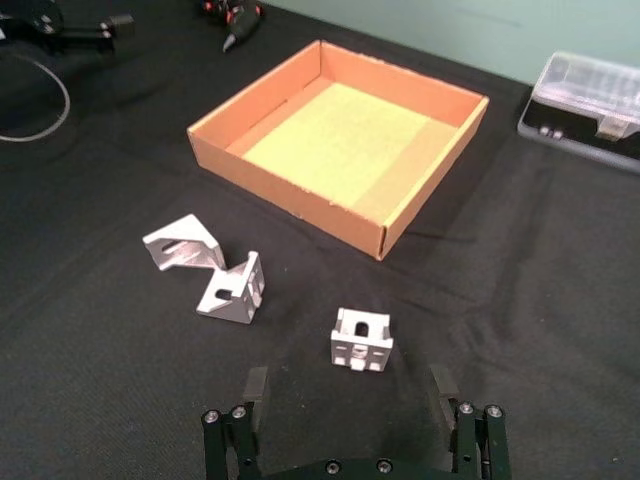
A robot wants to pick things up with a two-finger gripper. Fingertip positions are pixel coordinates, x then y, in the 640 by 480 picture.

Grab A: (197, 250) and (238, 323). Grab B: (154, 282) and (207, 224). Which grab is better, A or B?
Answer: B

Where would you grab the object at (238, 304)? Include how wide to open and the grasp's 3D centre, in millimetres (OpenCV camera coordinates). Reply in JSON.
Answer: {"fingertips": [[174, 329], [246, 241]], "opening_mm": 84, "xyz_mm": [-76, 30, 284]}

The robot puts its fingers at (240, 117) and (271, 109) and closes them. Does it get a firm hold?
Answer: No

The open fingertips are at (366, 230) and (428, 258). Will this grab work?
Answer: No

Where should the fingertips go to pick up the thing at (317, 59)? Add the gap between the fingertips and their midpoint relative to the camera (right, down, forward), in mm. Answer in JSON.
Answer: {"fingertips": [[410, 167], [465, 188]], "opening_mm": 52, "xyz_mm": [105, -56, 350]}

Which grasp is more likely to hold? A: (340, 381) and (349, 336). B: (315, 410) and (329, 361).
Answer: A

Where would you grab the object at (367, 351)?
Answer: [[355, 398], [356, 327]]

